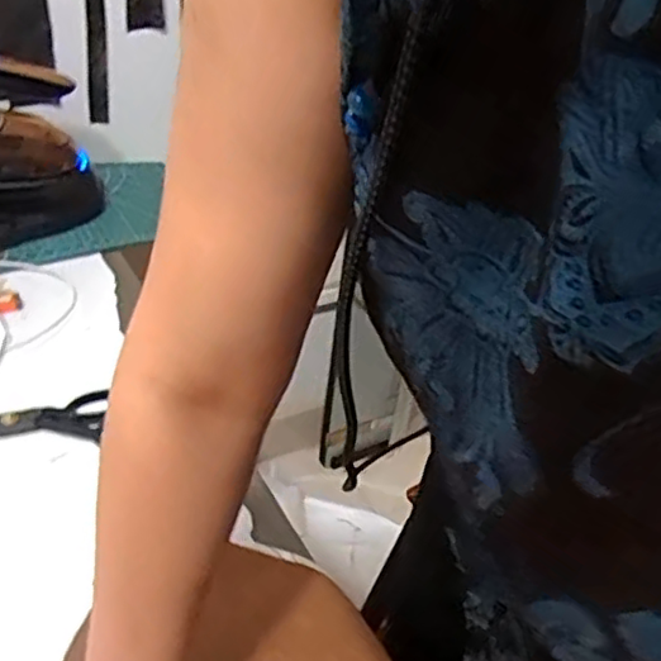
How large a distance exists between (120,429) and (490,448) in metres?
0.204

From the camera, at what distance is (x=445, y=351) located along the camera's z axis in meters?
0.260

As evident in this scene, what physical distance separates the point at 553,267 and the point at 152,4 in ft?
3.108

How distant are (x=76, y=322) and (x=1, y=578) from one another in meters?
0.292

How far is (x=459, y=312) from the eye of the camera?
0.247m

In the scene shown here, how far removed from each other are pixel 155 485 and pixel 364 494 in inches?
44.34

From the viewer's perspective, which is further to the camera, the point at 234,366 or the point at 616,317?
the point at 234,366

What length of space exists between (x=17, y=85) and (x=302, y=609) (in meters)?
0.724

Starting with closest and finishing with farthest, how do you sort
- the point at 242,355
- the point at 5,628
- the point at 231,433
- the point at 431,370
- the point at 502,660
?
1. the point at 431,370
2. the point at 242,355
3. the point at 231,433
4. the point at 502,660
5. the point at 5,628

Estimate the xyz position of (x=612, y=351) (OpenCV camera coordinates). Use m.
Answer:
(0.067, 0.006, 0.196)

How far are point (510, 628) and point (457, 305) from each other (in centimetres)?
25.3

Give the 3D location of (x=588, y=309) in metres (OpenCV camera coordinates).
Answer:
(0.060, -0.004, 0.193)

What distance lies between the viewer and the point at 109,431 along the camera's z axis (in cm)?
38.7

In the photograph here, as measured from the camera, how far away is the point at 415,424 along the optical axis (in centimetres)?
164.4

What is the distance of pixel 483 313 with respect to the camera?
241mm

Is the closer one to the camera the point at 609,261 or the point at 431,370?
the point at 609,261

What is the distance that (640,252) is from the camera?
178 millimetres

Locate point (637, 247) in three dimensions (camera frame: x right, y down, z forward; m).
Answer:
(0.065, -0.017, 0.178)

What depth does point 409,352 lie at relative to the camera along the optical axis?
279 millimetres

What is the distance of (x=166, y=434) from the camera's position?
1.229 feet

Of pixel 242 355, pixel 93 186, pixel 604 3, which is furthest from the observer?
pixel 93 186

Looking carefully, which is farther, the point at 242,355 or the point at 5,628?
the point at 5,628

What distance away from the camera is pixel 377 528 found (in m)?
1.529
